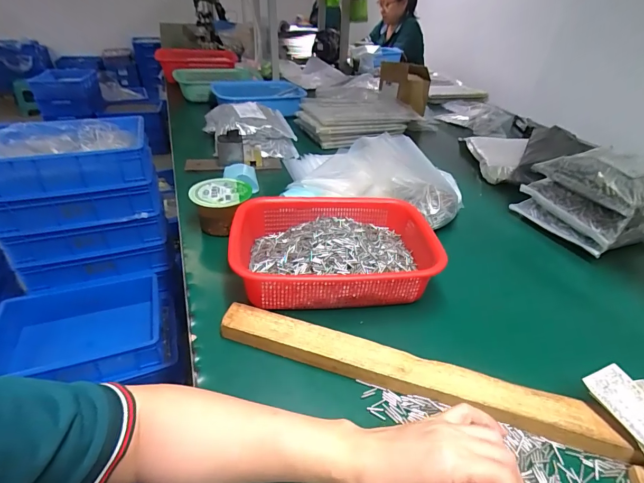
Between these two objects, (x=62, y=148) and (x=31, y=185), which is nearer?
(x=31, y=185)

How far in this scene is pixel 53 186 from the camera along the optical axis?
3.187 feet

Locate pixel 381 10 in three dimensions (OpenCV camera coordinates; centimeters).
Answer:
(34.1, -131.6, 208.4)

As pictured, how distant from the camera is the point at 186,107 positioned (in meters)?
1.317

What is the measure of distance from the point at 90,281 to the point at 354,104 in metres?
0.954

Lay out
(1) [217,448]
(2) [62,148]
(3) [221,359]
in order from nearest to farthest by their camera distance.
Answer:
(1) [217,448] < (3) [221,359] < (2) [62,148]

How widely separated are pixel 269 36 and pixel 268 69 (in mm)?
503

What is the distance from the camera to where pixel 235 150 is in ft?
2.693

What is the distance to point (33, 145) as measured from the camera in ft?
3.536

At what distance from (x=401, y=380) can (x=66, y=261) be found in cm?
108.3

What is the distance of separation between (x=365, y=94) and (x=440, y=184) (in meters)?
0.590

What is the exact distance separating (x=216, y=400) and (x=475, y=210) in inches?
25.27

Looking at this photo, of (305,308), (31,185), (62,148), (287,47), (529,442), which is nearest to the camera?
(529,442)

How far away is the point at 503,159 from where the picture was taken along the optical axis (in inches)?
34.52

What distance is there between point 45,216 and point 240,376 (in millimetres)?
889

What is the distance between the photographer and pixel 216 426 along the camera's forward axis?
0.308 m

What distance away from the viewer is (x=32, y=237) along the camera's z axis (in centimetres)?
101.6

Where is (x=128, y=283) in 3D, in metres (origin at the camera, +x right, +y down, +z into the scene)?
(-0.608, 0.132, 1.181)

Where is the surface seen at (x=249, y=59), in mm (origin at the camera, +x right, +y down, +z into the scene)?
(-342, -868, 1766)

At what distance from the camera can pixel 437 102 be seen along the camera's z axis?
1.443 meters

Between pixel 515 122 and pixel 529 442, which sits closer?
pixel 529 442

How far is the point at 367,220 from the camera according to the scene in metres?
0.624
